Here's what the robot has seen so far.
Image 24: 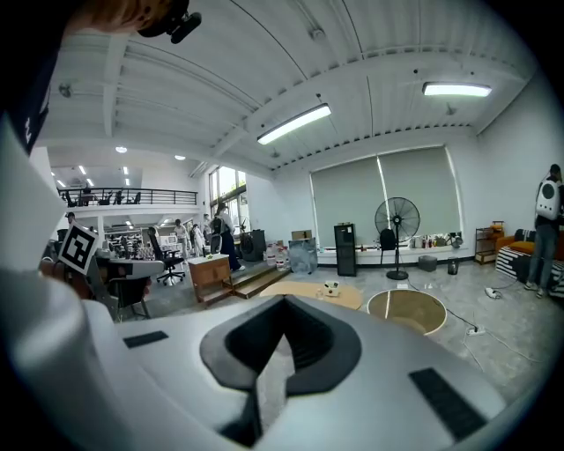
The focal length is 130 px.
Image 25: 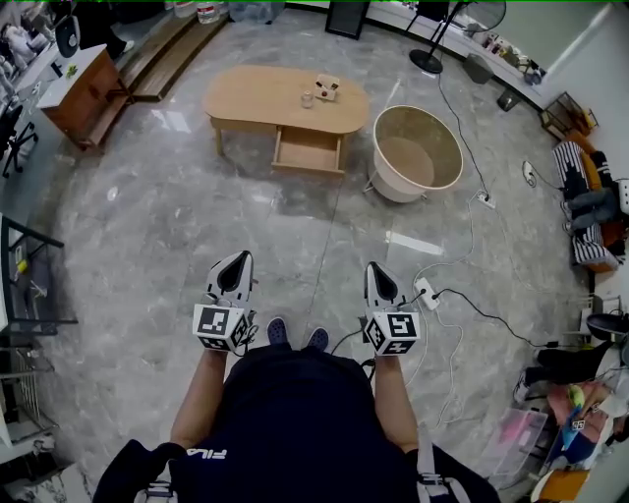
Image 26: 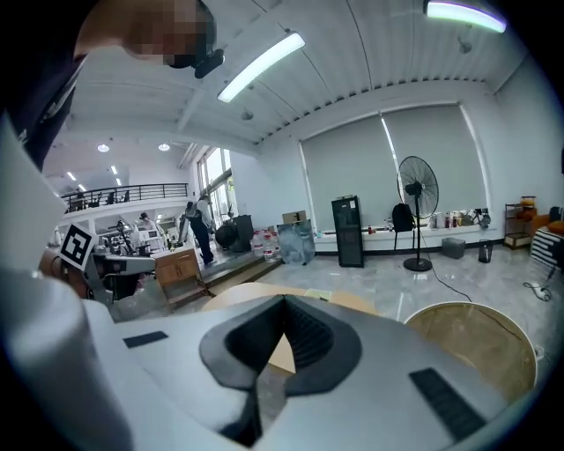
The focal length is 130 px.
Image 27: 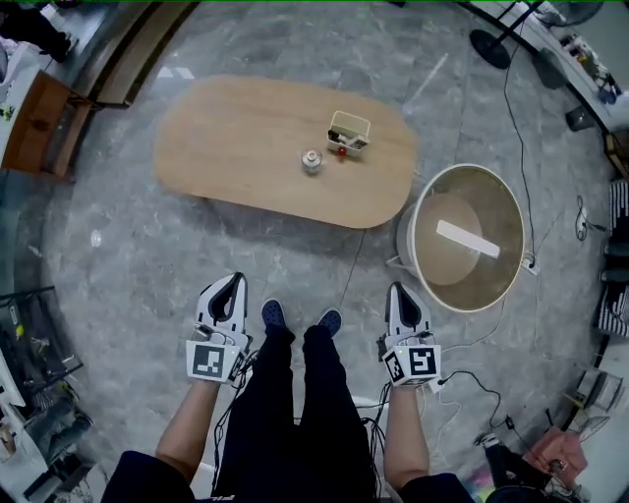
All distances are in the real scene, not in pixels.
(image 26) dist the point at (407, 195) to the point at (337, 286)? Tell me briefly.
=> 2.01m
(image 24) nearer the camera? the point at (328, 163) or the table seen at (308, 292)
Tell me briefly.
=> the table seen at (308, 292)
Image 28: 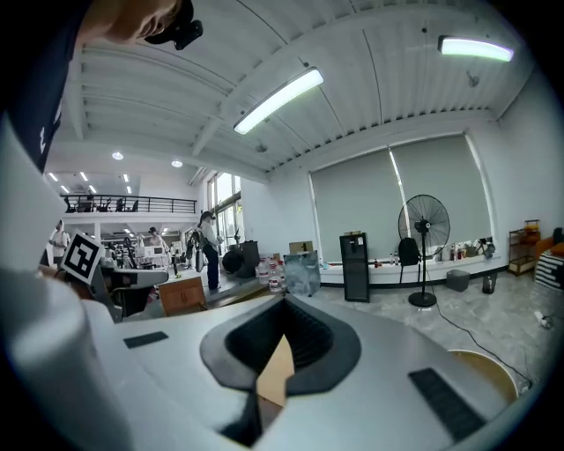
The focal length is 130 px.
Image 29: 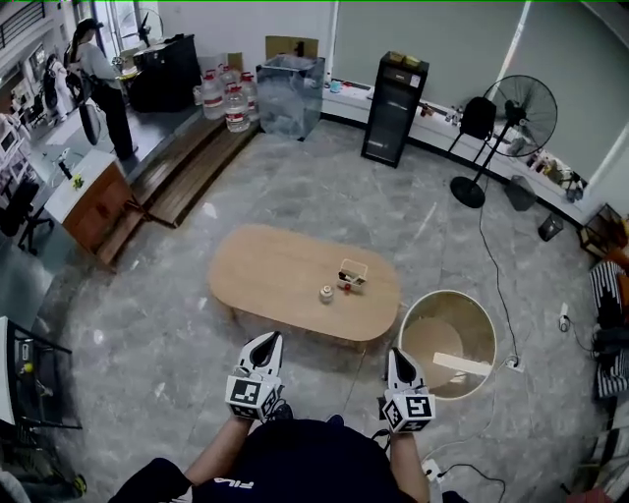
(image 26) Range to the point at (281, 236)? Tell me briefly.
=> 2.62m or so.
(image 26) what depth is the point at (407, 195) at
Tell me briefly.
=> Close to 1.82m.
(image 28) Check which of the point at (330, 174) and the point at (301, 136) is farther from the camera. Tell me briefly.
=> The point at (330, 174) sits farther back.
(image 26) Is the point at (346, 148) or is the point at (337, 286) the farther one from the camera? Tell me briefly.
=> I'd go with the point at (346, 148).
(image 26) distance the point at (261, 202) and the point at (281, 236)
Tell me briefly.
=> ~1.41m
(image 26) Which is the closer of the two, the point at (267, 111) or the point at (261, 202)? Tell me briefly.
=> The nearer one is the point at (267, 111).
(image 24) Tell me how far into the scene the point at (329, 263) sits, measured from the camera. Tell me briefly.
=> 3.30m.
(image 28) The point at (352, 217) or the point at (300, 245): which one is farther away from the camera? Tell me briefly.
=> Farther: the point at (300, 245)
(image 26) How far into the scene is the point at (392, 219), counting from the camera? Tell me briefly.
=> Around 2.00m.
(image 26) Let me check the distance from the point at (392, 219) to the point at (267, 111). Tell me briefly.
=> Estimated: 3.04m.
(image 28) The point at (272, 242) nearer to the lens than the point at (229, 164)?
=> nope
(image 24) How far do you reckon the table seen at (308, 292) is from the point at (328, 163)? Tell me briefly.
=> About 3.12m, straight-line.
